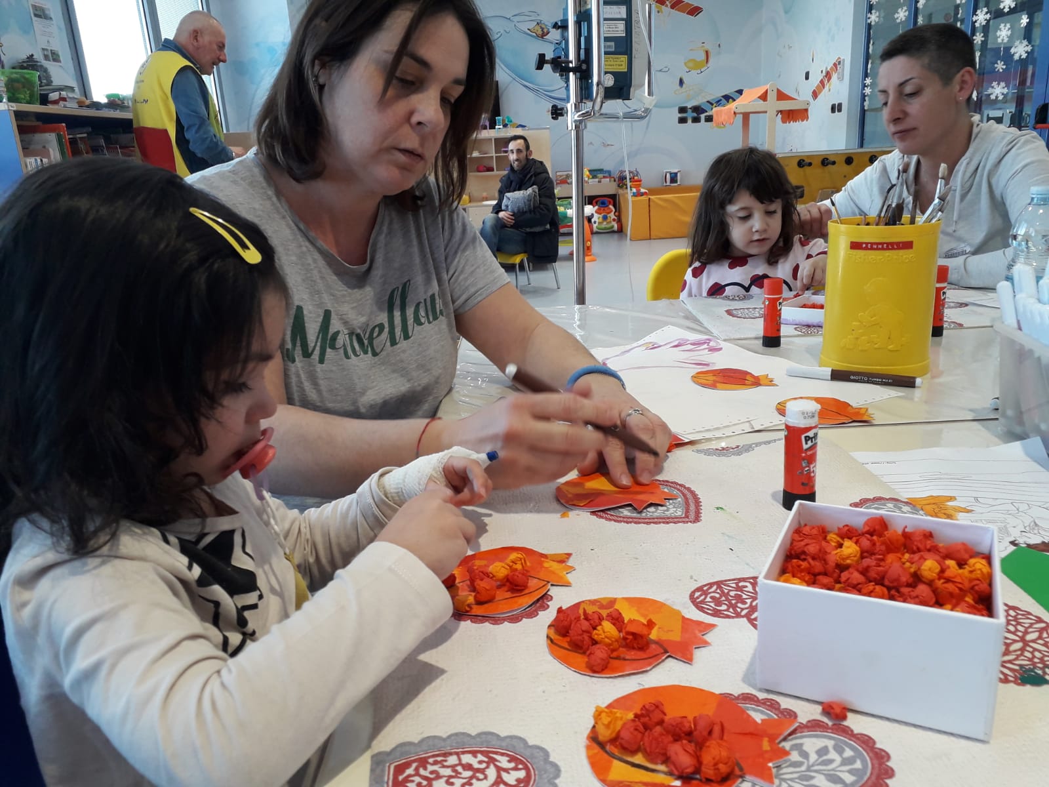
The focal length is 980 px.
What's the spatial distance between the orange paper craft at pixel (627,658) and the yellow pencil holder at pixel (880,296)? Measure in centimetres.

Approx. 62.6 cm.

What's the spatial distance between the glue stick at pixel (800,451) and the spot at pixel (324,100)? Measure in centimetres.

Approx. 52.5 cm.

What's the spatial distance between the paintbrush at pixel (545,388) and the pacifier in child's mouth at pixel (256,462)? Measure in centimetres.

Approx. 40.3 cm.

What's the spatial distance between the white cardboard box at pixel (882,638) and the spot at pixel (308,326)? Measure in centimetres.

Approx. 57.9 cm.

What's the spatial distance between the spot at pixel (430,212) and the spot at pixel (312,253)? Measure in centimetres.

Approx. 17.4 cm.

